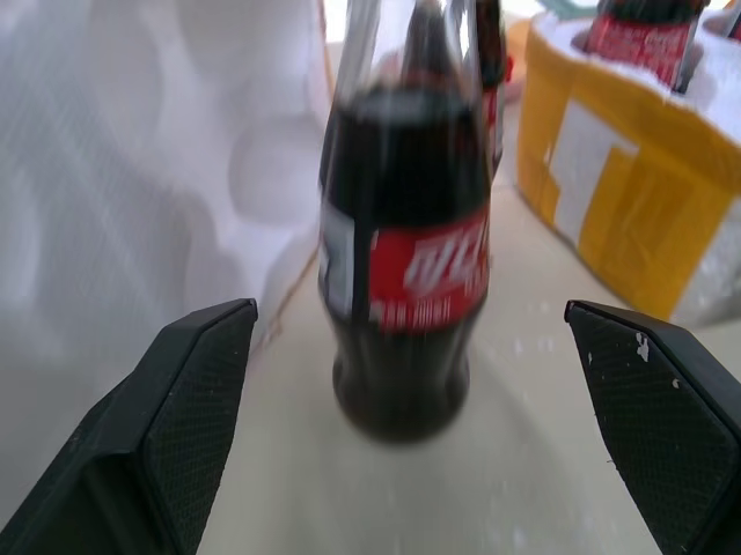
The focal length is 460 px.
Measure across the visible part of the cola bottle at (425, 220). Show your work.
Real size: about 4.8 cm
Endpoints: (322, 218), (488, 222)
Size in pixels = sqrt((488 - 322)^2 + (222 - 218)^2) = 166 px
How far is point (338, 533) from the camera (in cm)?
16.5
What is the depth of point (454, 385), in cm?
18.7
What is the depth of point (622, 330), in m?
0.08
